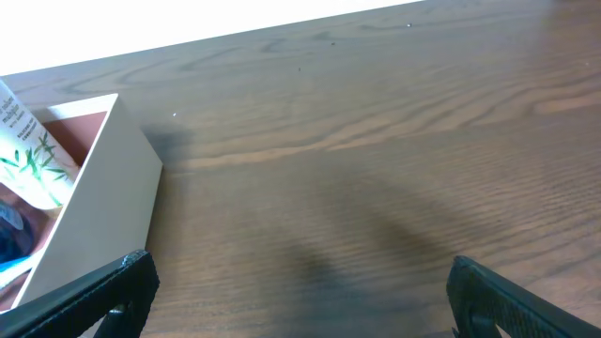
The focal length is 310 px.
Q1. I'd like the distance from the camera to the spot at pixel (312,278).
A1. about 9.0 inches

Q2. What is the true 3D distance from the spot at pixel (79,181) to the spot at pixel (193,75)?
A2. about 12.1 inches

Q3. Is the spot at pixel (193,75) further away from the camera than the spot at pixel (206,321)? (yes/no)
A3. yes

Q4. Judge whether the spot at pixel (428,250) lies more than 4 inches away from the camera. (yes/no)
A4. yes

